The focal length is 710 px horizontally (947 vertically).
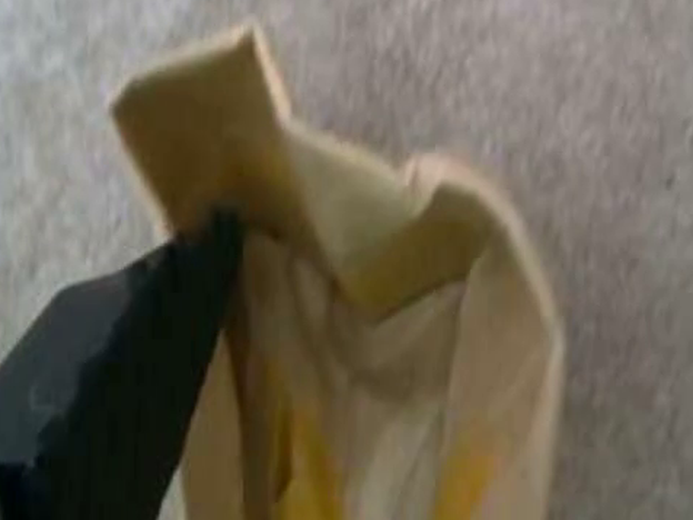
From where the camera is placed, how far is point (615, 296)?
0.16 meters

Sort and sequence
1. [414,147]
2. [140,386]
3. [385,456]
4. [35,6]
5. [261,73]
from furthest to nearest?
1. [35,6]
2. [414,147]
3. [385,456]
4. [261,73]
5. [140,386]

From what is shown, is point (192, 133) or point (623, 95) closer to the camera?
point (192, 133)

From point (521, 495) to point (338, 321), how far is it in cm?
7.0

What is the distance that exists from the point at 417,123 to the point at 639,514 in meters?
0.09

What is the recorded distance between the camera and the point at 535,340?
0.355ft

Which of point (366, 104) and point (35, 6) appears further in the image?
point (35, 6)

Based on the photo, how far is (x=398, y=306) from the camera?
0.16 meters

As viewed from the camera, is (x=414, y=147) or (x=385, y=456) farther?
(x=414, y=147)

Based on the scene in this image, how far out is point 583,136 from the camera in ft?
0.56

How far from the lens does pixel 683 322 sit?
6.11 inches

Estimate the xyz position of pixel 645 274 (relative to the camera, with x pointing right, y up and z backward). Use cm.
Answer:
(7.1, -0.3, -16.1)

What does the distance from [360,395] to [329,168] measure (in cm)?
5.6

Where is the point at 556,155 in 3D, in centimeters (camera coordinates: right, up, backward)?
(5.3, 2.0, -17.4)

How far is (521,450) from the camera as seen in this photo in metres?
0.10

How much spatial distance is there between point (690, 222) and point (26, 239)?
0.639 feet

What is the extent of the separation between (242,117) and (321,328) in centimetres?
4.8

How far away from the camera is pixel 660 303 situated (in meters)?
0.16

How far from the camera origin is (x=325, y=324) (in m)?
0.17

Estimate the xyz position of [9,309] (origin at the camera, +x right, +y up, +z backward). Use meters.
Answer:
(-0.100, -0.011, -0.236)

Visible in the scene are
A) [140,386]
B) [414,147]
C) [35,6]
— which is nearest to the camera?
[140,386]

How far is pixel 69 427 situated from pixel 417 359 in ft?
0.29

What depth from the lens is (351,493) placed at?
0.521ft
